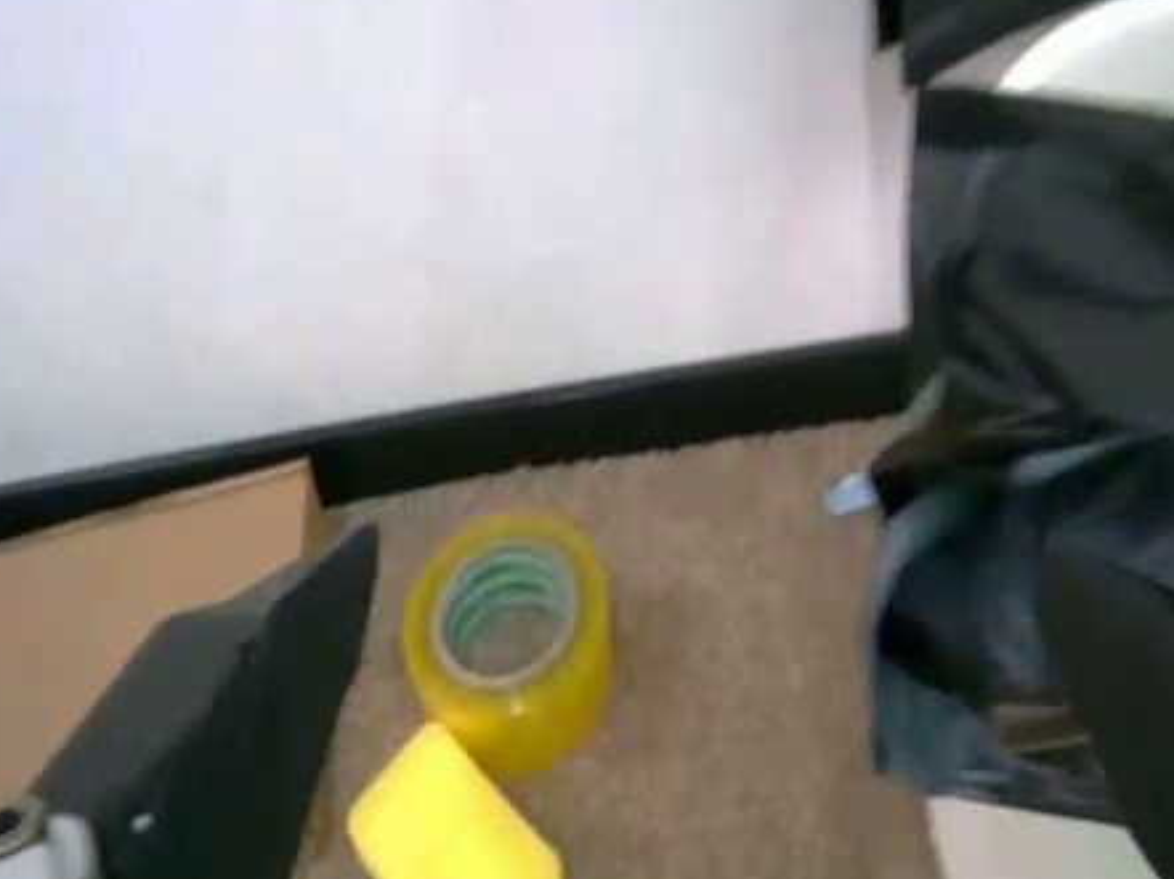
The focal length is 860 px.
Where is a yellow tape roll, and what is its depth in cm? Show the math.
Location: (511, 612)
Edge pixels: (405, 646), (612, 646)
Span in the image = 612 - 405 = 207 px
True span ≈ 12.0 cm
Depth = focal length * true span / span in the image = 860 * 12.0 / 207 = 49.9 cm
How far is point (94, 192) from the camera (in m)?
0.487
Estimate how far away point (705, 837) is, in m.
0.467
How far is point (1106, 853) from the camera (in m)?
0.299
